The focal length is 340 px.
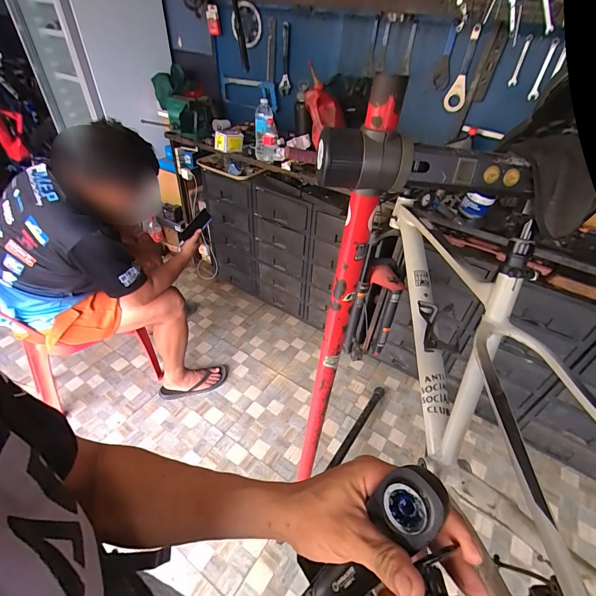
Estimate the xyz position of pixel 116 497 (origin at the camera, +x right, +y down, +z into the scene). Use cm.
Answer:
(-17.7, 19.5, 32.8)

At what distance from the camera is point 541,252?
104.0cm

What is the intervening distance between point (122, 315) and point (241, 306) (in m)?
0.845

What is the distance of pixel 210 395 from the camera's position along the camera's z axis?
1.593 meters

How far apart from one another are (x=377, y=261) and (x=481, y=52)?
31.67 inches

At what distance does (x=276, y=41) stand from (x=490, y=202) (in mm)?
1132

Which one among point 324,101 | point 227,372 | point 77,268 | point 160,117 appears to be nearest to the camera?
point 77,268

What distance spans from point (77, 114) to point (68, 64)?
0.268 meters

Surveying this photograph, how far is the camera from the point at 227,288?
2136 mm

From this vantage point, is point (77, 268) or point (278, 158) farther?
point (278, 158)

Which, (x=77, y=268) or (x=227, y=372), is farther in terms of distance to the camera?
(x=227, y=372)

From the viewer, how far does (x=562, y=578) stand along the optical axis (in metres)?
0.296

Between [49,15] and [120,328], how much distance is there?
143.1cm

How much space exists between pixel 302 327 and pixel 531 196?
1565 mm

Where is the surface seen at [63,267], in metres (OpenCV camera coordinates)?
(-0.701, -0.093, 1.009)

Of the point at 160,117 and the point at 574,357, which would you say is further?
the point at 160,117

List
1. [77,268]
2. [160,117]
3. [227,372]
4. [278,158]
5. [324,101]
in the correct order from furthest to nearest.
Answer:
[160,117] → [227,372] → [278,158] → [324,101] → [77,268]

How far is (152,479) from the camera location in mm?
329

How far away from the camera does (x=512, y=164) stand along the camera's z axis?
1.372 feet

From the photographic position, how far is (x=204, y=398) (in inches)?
61.91

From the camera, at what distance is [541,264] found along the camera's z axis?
3.804 feet

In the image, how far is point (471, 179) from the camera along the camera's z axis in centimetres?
42.2

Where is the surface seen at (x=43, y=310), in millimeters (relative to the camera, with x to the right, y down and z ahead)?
(-844, 41, 1115)
